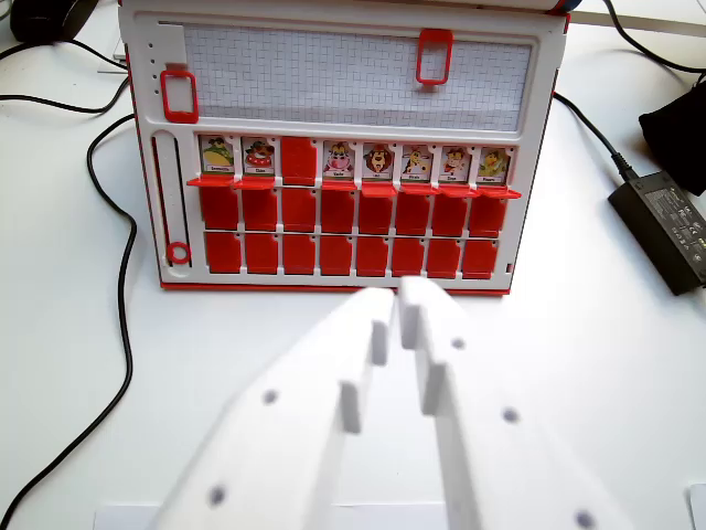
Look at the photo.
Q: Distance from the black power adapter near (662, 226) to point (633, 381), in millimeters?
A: About 153 millimeters.
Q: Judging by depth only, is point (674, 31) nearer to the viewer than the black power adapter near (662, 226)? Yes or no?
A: No.
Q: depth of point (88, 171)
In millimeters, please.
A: About 383 millimeters.
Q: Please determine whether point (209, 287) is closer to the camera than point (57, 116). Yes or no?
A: Yes.
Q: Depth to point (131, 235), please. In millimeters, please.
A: About 332 millimeters.
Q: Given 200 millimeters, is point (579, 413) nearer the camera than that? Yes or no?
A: No.
